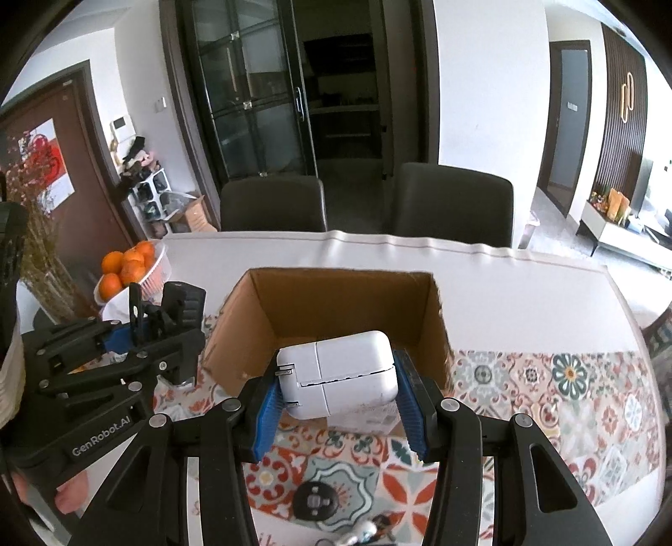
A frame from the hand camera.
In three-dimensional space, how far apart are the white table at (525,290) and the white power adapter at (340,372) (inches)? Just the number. 21
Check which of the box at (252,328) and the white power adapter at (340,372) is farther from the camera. box
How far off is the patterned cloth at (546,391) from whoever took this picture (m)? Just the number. 0.29
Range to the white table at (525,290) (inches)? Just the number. 17
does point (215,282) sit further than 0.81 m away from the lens No.
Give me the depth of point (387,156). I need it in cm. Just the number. 145
